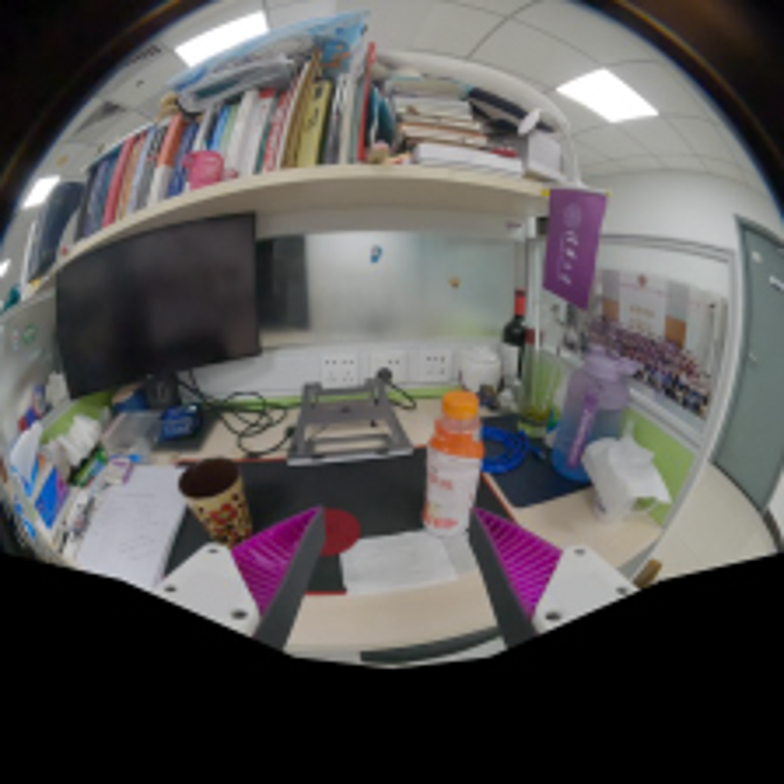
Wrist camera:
Operator: Suppose I mirror this picture across its horizontal axis. Would the dark monitor seen at (x=176, y=299) then appear on the left or right?
Robot: left
Operator: For someone standing in front of the camera and facing it, is the dark monitor seen at (x=176, y=299) to their left or right?
Robot: right
Operator: If two balls were rolled at equal speed straight from the camera, one to the orange cap seen at (x=456, y=404) and one to the dark monitor seen at (x=176, y=299), which object would be hit first, the dark monitor seen at (x=176, y=299) or the orange cap seen at (x=456, y=404)?
Robot: the orange cap
Operator: From the camera's view, which side of the purple banner seen at (x=575, y=215) faces away from the orange cap seen at (x=456, y=404), left or right, so a sideways reach there won't hit the orange cap seen at (x=456, y=404)?
Robot: right
Operator: If the arm swaps the places of the orange cap seen at (x=456, y=404) and the brown patterned cup seen at (x=197, y=484), which way does the orange cap seen at (x=456, y=404) travel in the image, left or right?
Robot: left
Operator: To drag a selection box from the center of the purple banner seen at (x=575, y=215) to the center of the brown patterned cup seen at (x=197, y=484) in top-origin pixel coordinates, would the y displacement be positive or negative?
Robot: positive
